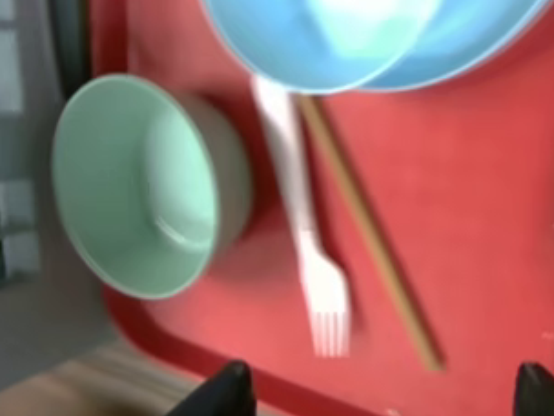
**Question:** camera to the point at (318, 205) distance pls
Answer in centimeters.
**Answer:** 31.8 centimeters.

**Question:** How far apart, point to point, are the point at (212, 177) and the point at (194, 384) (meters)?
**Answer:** 0.176 meters.

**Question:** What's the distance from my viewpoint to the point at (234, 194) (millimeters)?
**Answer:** 312 millimeters.

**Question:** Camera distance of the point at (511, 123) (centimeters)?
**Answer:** 24.8 centimeters.

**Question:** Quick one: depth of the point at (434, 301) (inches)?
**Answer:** 11.5 inches.

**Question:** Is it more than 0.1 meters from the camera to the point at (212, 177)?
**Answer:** Yes.

